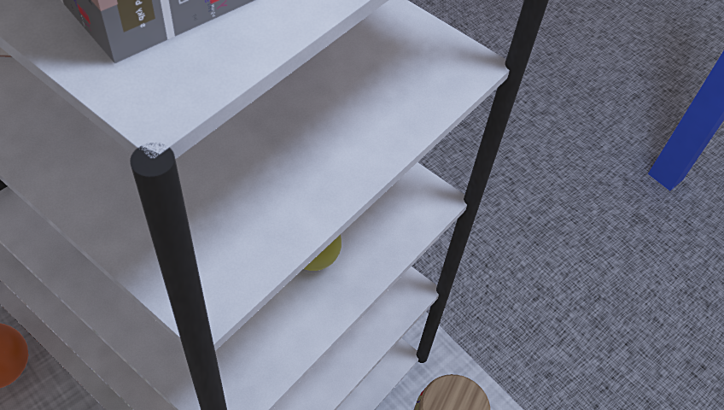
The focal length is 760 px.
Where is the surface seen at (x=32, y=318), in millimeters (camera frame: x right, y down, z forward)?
(-358, 123, 825)

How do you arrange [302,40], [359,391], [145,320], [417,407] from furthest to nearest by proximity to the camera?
[359,391], [417,407], [145,320], [302,40]

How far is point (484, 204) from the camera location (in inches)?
73.61

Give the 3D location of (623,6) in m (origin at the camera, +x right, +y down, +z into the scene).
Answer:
(0.808, -0.613, 2.347)

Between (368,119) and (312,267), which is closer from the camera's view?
(368,119)

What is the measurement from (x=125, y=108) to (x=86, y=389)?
62.0cm

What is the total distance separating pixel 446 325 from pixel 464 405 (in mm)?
1024

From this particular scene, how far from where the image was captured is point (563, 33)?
2.254 metres

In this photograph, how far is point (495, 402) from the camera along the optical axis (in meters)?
0.814

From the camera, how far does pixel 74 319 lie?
2.201ft

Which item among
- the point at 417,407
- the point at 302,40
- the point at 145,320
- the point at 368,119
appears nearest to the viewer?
the point at 302,40

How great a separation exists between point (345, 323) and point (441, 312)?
0.231 meters

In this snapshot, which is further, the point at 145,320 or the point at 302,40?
the point at 145,320

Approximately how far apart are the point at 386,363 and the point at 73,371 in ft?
1.078

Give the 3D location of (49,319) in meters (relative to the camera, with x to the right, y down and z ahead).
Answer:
(-0.275, 0.100, 0.670)

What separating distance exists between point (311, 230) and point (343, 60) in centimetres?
12.7

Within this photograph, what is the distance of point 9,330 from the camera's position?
0.766m

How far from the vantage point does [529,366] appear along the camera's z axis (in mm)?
1628

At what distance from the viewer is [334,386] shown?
0.652m

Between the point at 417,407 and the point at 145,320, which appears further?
the point at 417,407

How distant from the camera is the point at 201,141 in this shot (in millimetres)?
425

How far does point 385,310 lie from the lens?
698 millimetres

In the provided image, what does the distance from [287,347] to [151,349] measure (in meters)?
0.090
